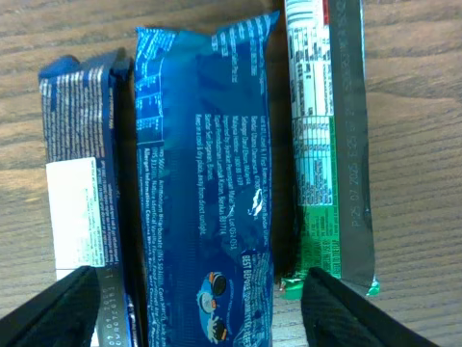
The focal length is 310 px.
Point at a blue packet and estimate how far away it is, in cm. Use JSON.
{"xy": [205, 176], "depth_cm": 9.8}
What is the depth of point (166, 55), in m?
0.109
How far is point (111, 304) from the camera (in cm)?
11.6
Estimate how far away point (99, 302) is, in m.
0.112
